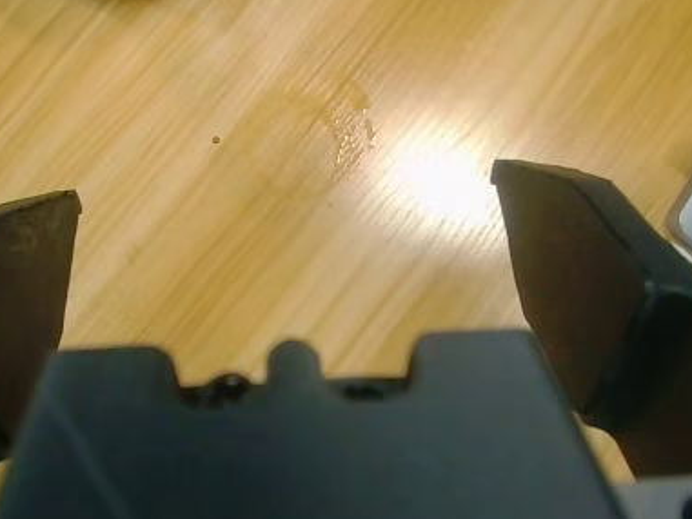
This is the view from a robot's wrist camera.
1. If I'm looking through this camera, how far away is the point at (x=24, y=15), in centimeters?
26.0 cm.
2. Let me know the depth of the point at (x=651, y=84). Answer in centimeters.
31.7 cm.
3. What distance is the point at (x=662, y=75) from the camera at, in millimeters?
318 mm.
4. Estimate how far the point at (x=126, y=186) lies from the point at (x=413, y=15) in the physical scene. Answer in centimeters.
18.1 cm.
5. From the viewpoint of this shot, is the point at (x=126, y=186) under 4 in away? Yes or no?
No.
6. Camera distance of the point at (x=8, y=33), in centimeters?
25.8 cm.
